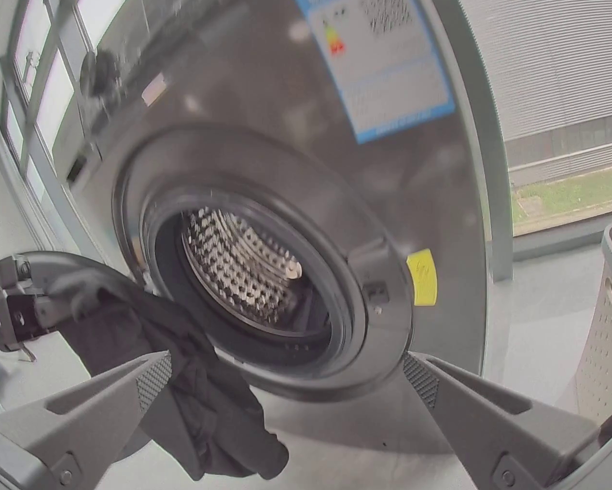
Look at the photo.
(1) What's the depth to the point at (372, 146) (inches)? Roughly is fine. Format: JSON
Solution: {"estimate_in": 6}
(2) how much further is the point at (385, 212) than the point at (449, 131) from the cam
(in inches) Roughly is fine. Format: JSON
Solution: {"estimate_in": 2}
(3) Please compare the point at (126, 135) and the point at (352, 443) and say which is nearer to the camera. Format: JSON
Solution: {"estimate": "point at (126, 135)"}
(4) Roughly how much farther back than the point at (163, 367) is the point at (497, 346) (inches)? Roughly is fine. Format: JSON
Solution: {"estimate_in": 18}
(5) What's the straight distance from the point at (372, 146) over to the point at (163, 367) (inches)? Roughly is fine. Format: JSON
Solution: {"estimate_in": 7}
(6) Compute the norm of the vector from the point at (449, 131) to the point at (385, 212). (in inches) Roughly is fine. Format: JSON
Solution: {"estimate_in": 3}
